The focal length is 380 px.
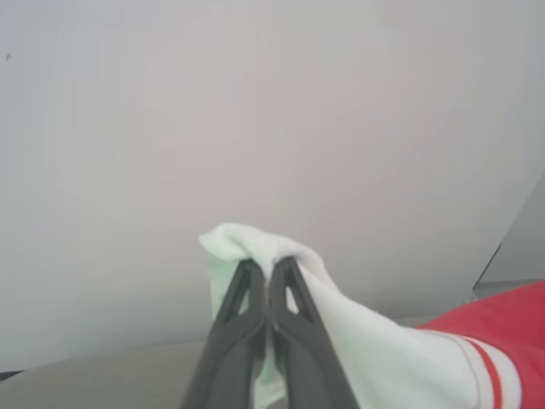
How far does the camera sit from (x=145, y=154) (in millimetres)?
487

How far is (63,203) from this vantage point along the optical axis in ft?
1.712

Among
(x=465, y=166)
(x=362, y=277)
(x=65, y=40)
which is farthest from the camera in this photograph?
(x=362, y=277)

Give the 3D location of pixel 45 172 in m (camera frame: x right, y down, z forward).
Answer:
(-0.292, -0.041, 0.486)

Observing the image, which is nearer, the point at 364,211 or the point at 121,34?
the point at 121,34

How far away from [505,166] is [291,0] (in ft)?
1.352

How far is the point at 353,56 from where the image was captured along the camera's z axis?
1.426 feet

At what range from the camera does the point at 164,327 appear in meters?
0.680

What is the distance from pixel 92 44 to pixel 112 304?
0.436m

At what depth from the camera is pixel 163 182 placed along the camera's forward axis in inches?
20.46

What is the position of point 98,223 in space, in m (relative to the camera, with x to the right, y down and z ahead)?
(-0.254, 0.027, 0.555)

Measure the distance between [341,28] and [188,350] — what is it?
0.432m

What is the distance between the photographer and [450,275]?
77.1cm

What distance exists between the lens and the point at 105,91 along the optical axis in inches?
16.79

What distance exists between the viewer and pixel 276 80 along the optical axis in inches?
17.44

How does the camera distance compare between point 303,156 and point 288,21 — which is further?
point 303,156

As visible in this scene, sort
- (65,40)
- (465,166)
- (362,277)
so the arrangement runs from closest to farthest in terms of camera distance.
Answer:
(65,40)
(465,166)
(362,277)

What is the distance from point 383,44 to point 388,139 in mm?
131

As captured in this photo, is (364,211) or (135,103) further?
(364,211)

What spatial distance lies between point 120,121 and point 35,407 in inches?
13.52

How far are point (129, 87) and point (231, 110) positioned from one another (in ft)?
0.387

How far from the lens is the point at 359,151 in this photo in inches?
20.63

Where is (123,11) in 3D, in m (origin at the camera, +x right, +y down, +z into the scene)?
(-0.150, -0.195, 0.378)
